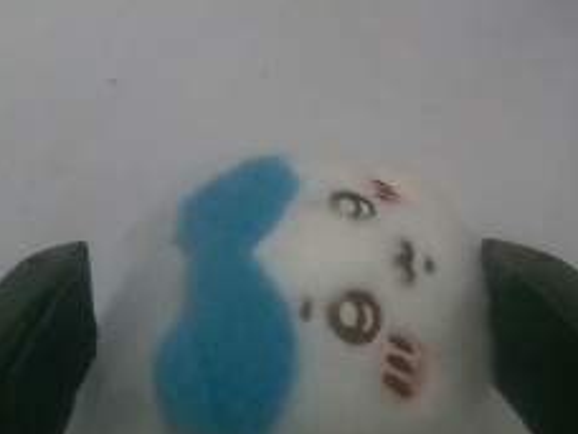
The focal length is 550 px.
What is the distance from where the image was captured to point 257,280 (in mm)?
87

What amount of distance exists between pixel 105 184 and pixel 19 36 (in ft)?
0.187

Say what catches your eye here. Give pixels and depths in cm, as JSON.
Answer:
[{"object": "toy", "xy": [318, 328], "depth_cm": 8.4}]

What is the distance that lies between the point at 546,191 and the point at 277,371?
10.0 centimetres

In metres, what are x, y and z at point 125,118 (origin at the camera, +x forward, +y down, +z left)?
(0.139, -0.025, 0.042)

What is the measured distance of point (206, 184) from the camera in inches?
5.15

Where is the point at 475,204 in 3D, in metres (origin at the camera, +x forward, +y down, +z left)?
(0.144, -0.003, -0.046)

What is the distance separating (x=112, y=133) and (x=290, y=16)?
70mm

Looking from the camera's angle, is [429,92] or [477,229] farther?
[429,92]

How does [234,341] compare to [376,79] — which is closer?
[234,341]

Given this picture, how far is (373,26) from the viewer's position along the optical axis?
176 millimetres

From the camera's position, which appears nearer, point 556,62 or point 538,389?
point 538,389

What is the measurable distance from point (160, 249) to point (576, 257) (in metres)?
0.100

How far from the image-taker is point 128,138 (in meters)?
0.135

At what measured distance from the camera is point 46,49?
14.7 cm

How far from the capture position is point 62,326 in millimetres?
75

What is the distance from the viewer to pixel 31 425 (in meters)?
0.065

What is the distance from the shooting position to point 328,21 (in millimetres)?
174
